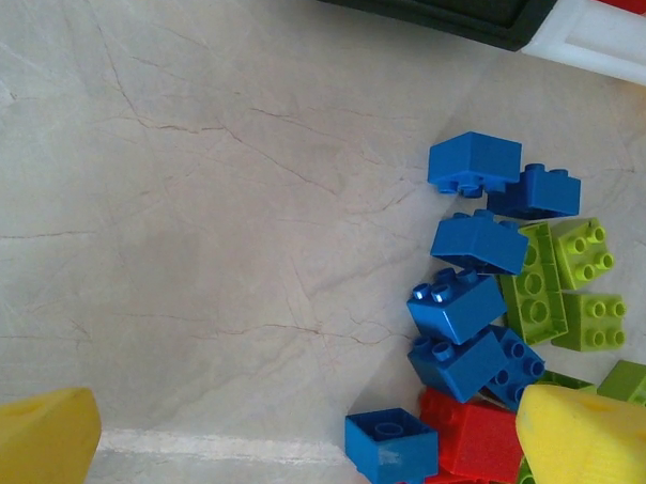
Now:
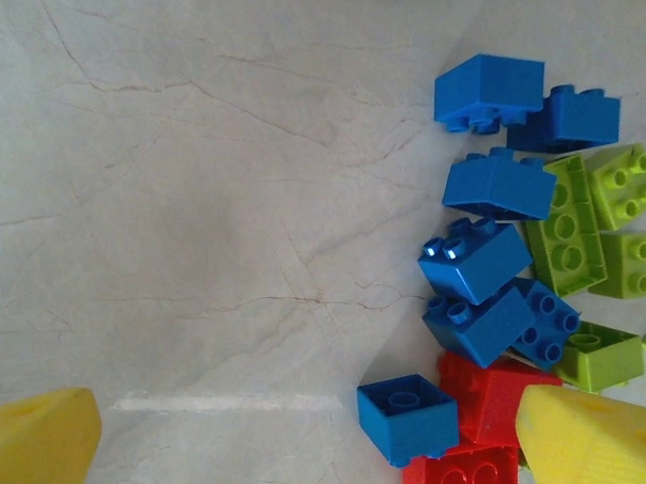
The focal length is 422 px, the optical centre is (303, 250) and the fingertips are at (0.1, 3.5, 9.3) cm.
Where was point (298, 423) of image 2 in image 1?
[288, 448]
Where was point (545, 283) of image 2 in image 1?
[516, 332]
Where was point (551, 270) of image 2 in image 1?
[521, 321]
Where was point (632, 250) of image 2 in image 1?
[589, 308]
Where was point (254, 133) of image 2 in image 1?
[274, 177]
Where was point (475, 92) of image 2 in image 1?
[465, 162]
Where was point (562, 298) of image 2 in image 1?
[529, 346]
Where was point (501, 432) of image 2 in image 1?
[474, 464]
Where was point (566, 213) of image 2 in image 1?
[534, 271]
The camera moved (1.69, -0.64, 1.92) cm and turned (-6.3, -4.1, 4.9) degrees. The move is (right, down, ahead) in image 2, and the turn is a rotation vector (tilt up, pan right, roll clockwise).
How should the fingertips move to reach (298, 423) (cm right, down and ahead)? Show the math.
Match in image 1: (288, 448)
Lens distortion: small
Without the rotation = (288, 448) rotated by (6.3, 4.1, -4.9) degrees = (333, 393)
Shift in x = 333 − 298 = 35 px
Pixels from centre = 333 − 303 = 30 px
Depth = (focal length × move right − pixels from centre × move ahead) ÷ shift = (422 × 1.69 − 30 × 1.92) ÷ 35 = (713.18 − 57.6) ÷ 35 = 655.58 ÷ 35 = 18.7 cm
Right of the camera = (x − centre x) × depth ÷ focal length = (298 − 303) × 18.7 ÷ 422 = -0.2 cm
Down from the camera = (y − centre y) × depth ÷ focal length = (423 − 250) × 18.7 ÷ 422 = 7.7 cm
From the fingertips = (right, down, depth) − fingertips = (-0.2, 7.7, 18.7) − (0.1, 3.5, 9.3) = (-0.3, 4.2, 9.4) cm
If I closed now, would that point be between the fingertips? no
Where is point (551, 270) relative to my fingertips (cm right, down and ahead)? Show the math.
Match in image 1: (521, 321)
Lens distortion: small
Without the rotation = (521, 321) rotated by (6.3, 4.1, -4.9) degrees = (562, 255)
Shift in y = 255 − 270 = -15 px
Pixels from centre = 255 − 250 = 5 px
Depth = (focal length × move down − pixels from centre × move ahead) ÷ shift = (422 × (-0.64) − 5 × 1.92) ÷ (-15) = (-270.08 − 9.6) ÷ (-15) = -279.68 ÷ (-15) = 18.6 cm
Right of the camera = (x − centre x) × depth ÷ focal length = (551 − 303) × 18.6 ÷ 422 = 10.9 cm
Down from the camera = (y − centre y) × depth ÷ focal length = (270 − 250) × 18.6 ÷ 422 = 0.9 cm
From the fingertips = (right, down, depth) − fingertips = (10.9, 0.9, 18.6) − (0.1, 3.5, 9.3) = (10.8, -2.6, 9.3) cm
If I closed now, would that point be between the fingertips? no
